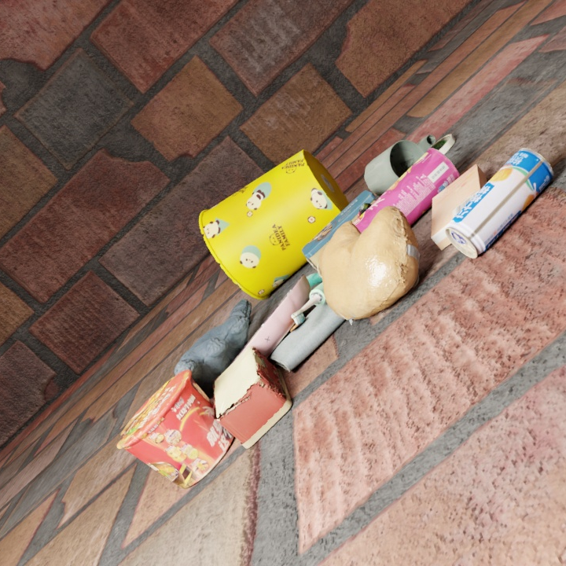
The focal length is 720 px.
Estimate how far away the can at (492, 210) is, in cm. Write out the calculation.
Endpoints: (544, 158), (455, 247)
Real size ≈ 14.7 cm
Size in pixels = √((544 − 455)² + (247 − 158)²) = 126 px
Distance = focal length × real size ÷ size in pixels = 720 × 14.7 ÷ 126 = 84.0 cm
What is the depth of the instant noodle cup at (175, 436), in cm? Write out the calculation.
Endpoints: (117, 447), (191, 373)
Real size ≈ 14.3 cm
Size in pixels = √((191 − 117)² + (447 − 373)²) = 105 px
Distance = focal length × real size ÷ size in pixels = 720 × 14.3 ÷ 105 = 98.1 cm
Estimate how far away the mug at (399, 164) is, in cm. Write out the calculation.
Endpoints: (371, 191), (431, 135)
Real size ≈ 15.8 cm
Size in pixels = √((431 − 371)² + (191 − 135)²) = 82 px
Distance = focal length × real size ÷ size in pixels = 720 × 15.8 ÷ 82 = 138.7 cm
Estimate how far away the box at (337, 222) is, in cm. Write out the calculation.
Endpoints: (367, 190), (307, 261)
Real size ≈ 17.2 cm
Size in pixels = √((367 − 307)² + (261 − 190)²) = 93 px
Distance = focal length × real size ÷ size in pixels = 720 × 17.2 ÷ 93 = 133.2 cm
